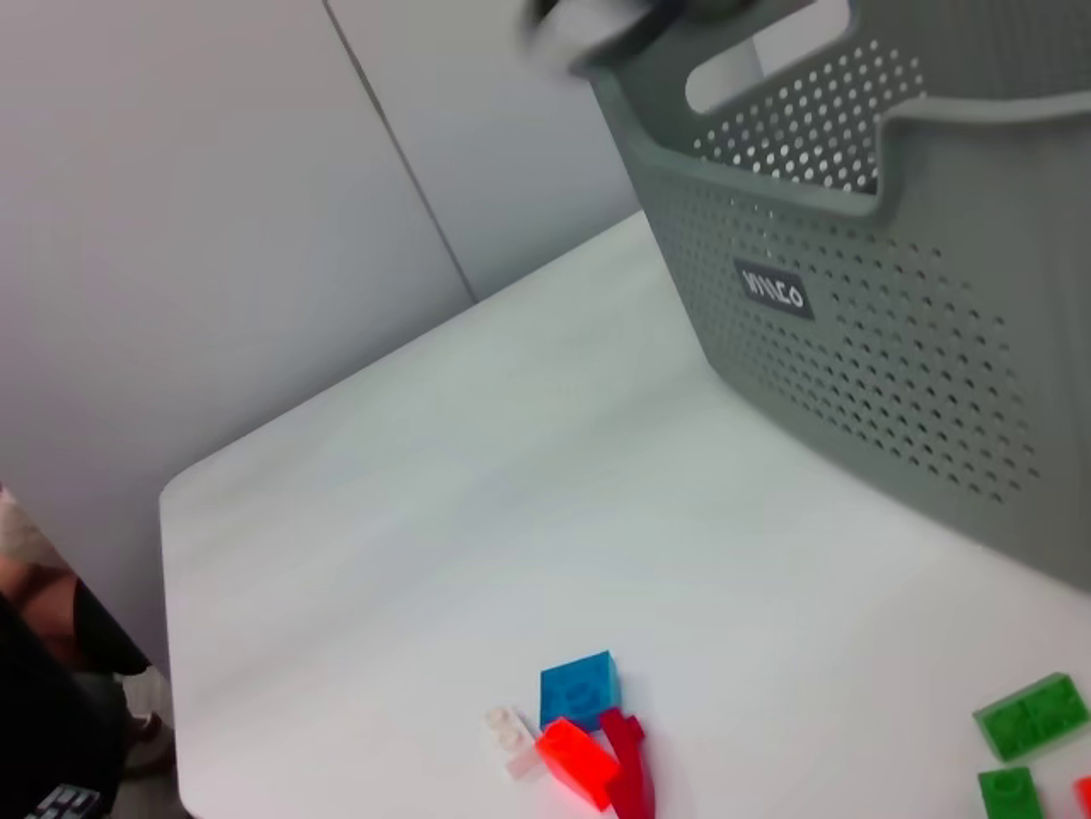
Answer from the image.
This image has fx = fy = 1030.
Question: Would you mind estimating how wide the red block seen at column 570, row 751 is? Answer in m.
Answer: roughly 0.019 metres

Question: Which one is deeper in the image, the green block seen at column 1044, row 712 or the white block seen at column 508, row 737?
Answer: That would be the white block.

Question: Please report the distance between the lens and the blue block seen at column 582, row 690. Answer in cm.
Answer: The blue block seen at column 582, row 690 sits about 42.3 centimetres away.

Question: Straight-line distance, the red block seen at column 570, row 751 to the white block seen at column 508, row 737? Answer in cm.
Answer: 3.9 centimetres or so.

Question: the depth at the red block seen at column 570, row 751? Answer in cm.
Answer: The depth is 39.4 centimetres.

